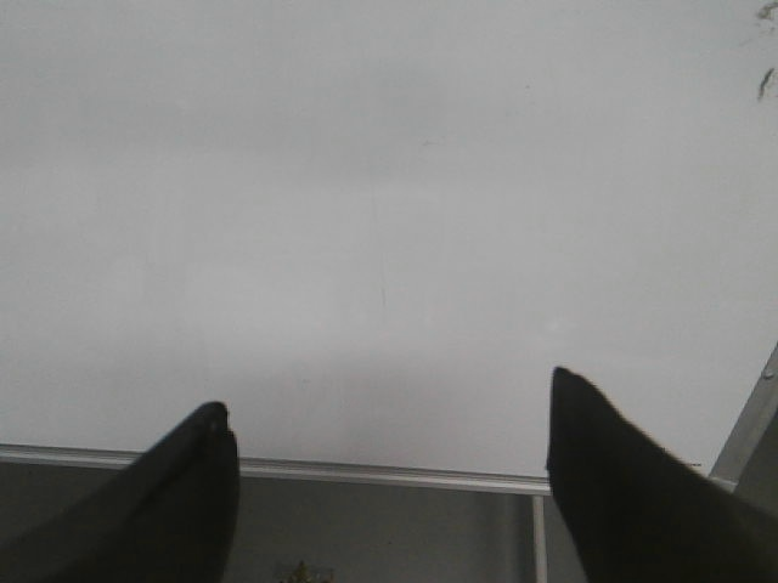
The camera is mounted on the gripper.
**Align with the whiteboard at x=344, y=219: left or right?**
From what I can see, left.

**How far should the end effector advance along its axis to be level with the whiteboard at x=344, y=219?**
Roughly 21.0 cm ahead of the tips.

